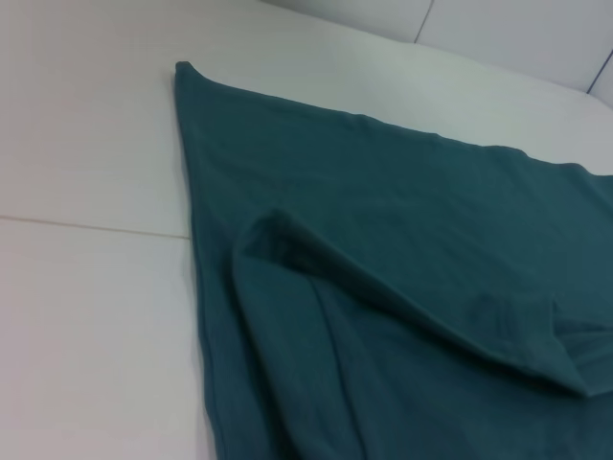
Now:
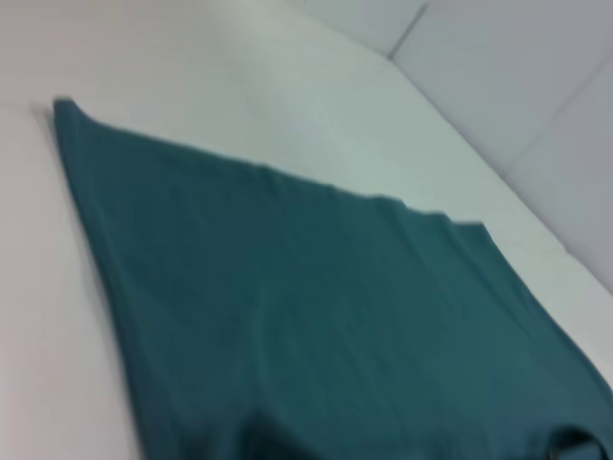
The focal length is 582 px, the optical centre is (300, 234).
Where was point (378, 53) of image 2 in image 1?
[573, 87]
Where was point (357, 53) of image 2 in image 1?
[547, 91]
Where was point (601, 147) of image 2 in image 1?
out of view
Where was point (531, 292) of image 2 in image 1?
out of view
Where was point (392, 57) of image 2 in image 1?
[589, 91]
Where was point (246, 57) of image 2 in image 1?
[409, 120]
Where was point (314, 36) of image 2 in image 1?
[491, 83]
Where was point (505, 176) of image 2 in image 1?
out of view
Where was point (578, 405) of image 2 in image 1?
out of view
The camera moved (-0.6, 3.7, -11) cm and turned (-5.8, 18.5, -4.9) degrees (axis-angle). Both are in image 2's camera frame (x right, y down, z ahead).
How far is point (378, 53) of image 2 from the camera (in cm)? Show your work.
Same point in image 1: (573, 87)
Lens distortion: small
Corrected for the turn = (573, 87) rotated by (5.8, -18.5, 4.9) degrees = (385, 54)
Parallax in x = 385 - 378 = 7 px, too small to triangulate
Depth by eye ≈ 125.6 cm
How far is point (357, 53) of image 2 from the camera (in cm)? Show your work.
Same point in image 1: (547, 91)
Lens distortion: small
Corrected for the turn = (547, 91) rotated by (5.8, -18.5, 4.9) degrees = (362, 54)
Parallax in x = 362 - 357 = 5 px, too small to triangulate
Depth by eye ≈ 112.7 cm
